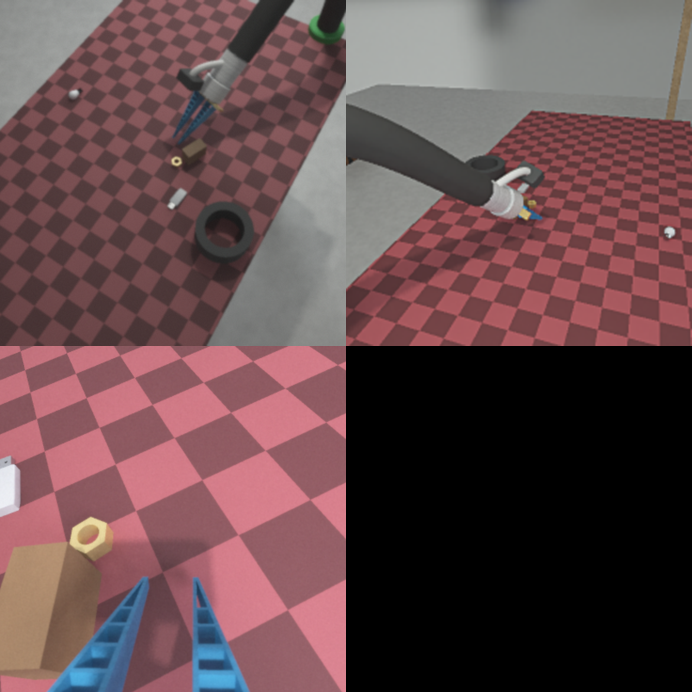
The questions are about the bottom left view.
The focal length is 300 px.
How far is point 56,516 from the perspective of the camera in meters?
0.18

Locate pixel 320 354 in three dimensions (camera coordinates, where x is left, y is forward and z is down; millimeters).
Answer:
(-110, 217, -123)

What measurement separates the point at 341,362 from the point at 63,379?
22.7cm

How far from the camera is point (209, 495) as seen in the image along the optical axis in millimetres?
168

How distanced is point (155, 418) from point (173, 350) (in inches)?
3.44

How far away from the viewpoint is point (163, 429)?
0.679 feet

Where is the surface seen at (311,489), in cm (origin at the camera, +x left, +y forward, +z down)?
(-7.4, 15.6, -1.6)

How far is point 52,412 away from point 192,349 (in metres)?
0.13

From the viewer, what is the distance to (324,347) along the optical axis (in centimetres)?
22.1

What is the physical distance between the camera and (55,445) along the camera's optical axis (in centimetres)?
22.1

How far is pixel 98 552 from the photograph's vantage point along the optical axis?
15.7 cm

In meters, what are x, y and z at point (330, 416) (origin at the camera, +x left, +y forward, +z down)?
(-0.099, 0.182, -0.065)

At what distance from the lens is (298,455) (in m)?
0.17

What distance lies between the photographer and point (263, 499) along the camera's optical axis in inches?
6.28

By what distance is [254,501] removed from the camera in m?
0.16
